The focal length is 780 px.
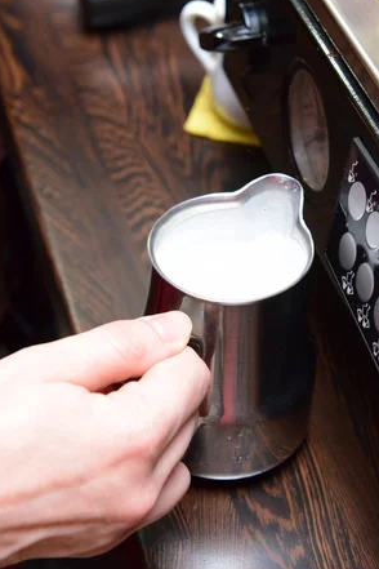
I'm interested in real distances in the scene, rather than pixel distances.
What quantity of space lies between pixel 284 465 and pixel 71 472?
212mm

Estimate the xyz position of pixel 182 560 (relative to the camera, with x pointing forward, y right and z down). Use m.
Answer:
(0.52, 0.00, 0.19)

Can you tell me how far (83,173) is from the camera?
2.62ft

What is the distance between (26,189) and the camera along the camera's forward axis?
0.79 m

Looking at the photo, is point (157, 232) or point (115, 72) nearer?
point (157, 232)

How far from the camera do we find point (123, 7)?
94 cm

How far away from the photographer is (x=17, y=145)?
2.69ft

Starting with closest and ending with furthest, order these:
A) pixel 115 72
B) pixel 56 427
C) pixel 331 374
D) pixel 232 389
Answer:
1. pixel 56 427
2. pixel 232 389
3. pixel 331 374
4. pixel 115 72

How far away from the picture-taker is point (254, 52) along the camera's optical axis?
26.0 inches

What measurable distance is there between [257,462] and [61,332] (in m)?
0.38

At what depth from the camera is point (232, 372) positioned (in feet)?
1.59

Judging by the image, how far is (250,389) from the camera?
49cm

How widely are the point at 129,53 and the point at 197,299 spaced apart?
57cm

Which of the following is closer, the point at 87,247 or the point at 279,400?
the point at 279,400

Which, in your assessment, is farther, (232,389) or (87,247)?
(87,247)

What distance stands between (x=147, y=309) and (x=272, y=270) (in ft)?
0.28

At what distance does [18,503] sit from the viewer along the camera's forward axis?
410 millimetres

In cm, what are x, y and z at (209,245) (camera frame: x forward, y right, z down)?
(52, 1, -3)

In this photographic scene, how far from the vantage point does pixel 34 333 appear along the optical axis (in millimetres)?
1082

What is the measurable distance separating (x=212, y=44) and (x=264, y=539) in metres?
0.40

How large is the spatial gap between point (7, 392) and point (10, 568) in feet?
2.24

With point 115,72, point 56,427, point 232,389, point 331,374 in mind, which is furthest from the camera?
point 115,72

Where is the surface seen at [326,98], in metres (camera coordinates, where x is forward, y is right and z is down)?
(0.54, 0.09, -0.13)
